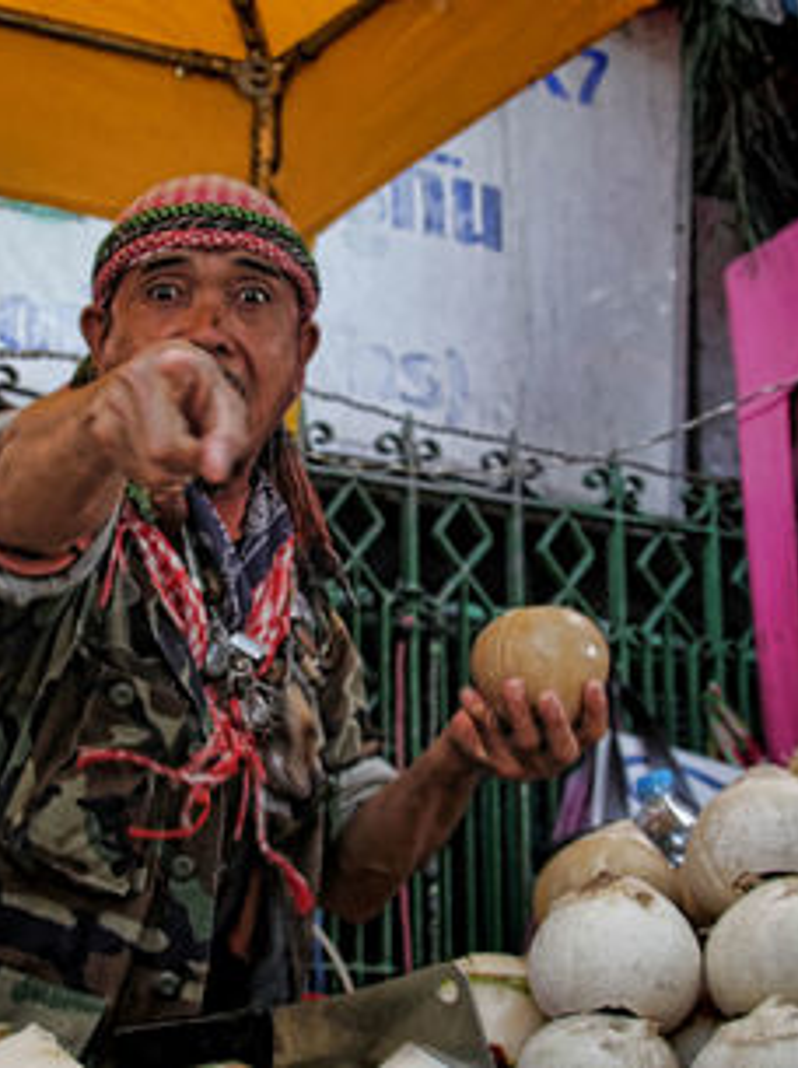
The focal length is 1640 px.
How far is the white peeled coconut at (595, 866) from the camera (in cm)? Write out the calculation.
Edge pixels: (531, 896), (676, 869)
Physical size ≈ 18.9 cm
Apparent size = √((676 - 531)² + (896 - 869)²) = 147 px
Distance = focal length × physical size / apparent size = 1640 × 18.9 / 147 = 210.9 cm
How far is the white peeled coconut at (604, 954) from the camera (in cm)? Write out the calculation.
Edge pixels: (526, 954), (701, 954)
Physical size ≈ 18.9 cm
Apparent size = 701 - 526 = 175 px
Distance = focal length × physical size / apparent size = 1640 × 18.9 / 175 = 177.1 cm
